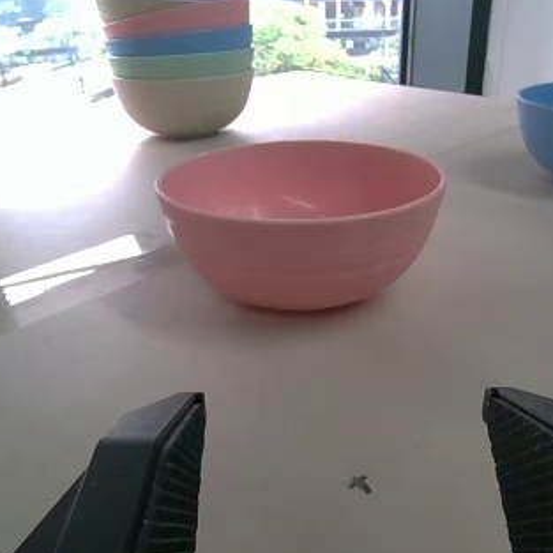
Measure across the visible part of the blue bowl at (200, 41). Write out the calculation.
Real size ≈ 11.7 cm
Opposite edges: (109, 52), (251, 36)
Apparent size = sqrt((251 - 109)^2 + (52 - 36)^2) = 143 px
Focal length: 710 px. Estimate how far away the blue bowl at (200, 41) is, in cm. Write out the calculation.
Distance from the camera = focal length * real size / apparent size = 710 * 11.7 / 143 = 58.1 cm
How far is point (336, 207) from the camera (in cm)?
38.7
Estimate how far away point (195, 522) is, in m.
0.091
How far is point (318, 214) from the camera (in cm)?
39.2
